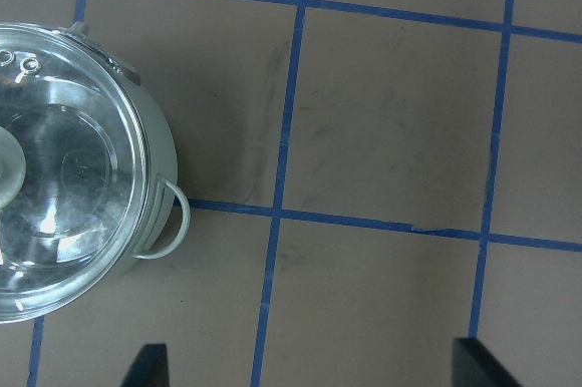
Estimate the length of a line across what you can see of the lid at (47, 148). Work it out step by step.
Real span ≈ 22.7 cm
Edges: (47, 30), (47, 312)
Apparent span = 312 − 30 = 282 px
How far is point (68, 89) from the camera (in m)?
0.430
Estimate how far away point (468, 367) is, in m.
0.134
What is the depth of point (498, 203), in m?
0.521
